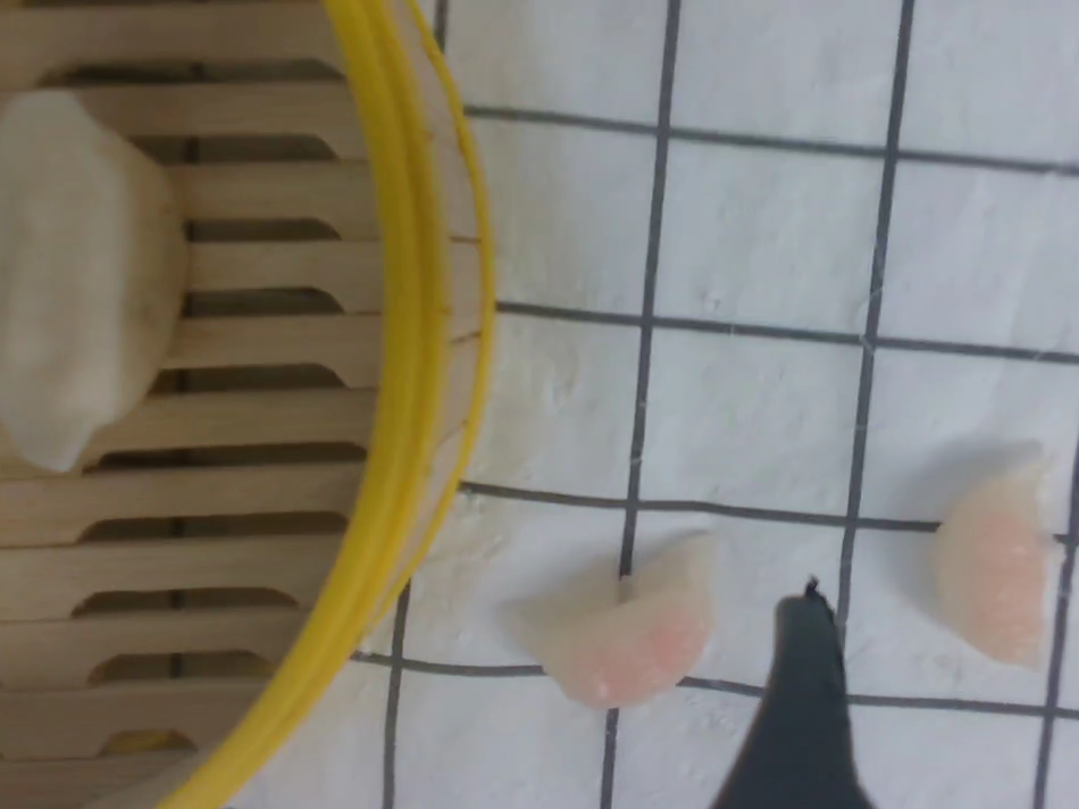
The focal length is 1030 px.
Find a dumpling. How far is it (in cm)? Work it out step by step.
Location: (82, 236)
Edges: (73, 466), (88, 113)
Size in pixels = sqrt((88 - 73)**2 + (466 - 113)**2) = 353 px
Physical size ~ 6.0 cm
Depth = focal length * physical size / size in pixels = 1030 * 6.0 / 353 = 17.5 cm
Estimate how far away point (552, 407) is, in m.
0.22
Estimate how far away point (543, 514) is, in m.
0.23
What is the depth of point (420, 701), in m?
0.23
